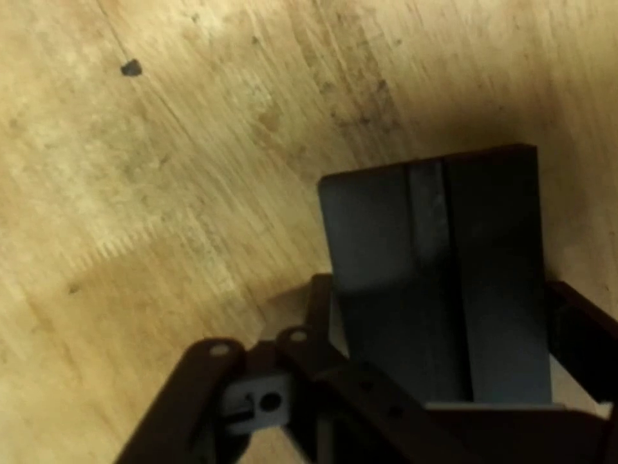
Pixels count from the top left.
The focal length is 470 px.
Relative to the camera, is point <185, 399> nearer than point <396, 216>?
Yep.
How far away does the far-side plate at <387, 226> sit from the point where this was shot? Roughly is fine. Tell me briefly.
Estimated at 135mm.
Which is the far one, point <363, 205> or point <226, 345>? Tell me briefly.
Looks like point <363, 205>.
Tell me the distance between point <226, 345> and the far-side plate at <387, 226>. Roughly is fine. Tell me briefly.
The distance is about 55mm.
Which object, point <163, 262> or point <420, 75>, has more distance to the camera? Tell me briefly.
Point <163, 262>, I'd say.
